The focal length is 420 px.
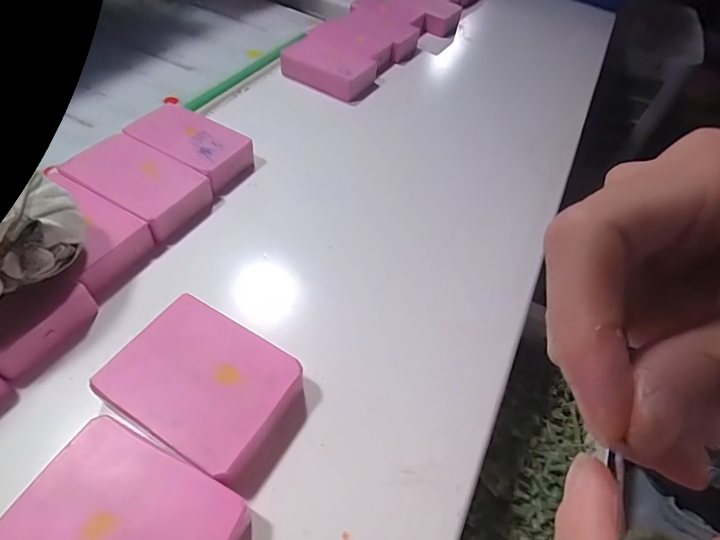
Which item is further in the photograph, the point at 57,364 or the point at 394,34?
the point at 394,34

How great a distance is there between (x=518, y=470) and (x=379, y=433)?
3.67 inches

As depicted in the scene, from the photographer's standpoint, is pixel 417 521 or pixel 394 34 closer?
pixel 417 521

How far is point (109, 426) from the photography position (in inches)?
6.09

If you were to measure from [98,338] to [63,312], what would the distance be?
0.018 m

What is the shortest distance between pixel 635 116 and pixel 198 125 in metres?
0.734

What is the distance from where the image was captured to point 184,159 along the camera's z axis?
251mm

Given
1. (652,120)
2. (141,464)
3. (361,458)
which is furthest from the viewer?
(652,120)

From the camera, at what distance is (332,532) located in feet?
0.519

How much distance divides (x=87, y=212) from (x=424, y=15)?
0.385 metres

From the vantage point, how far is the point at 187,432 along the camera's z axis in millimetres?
156

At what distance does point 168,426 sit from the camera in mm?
157

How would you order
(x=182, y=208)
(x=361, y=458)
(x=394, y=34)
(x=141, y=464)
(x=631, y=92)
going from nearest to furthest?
(x=141, y=464) < (x=361, y=458) < (x=182, y=208) < (x=394, y=34) < (x=631, y=92)

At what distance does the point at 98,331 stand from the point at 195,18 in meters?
0.323

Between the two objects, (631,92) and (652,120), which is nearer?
(631,92)

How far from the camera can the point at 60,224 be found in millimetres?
176

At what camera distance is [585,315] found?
8.7 centimetres

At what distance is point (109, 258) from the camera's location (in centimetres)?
20.6

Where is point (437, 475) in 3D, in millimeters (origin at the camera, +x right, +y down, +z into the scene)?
(32, 86, 176)

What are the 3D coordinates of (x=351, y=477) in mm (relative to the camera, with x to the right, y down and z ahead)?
(-3, 84, 172)

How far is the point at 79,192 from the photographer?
0.223m

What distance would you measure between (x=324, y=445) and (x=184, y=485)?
5.6 centimetres

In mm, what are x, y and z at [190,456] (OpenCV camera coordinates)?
(-61, 67, 151)
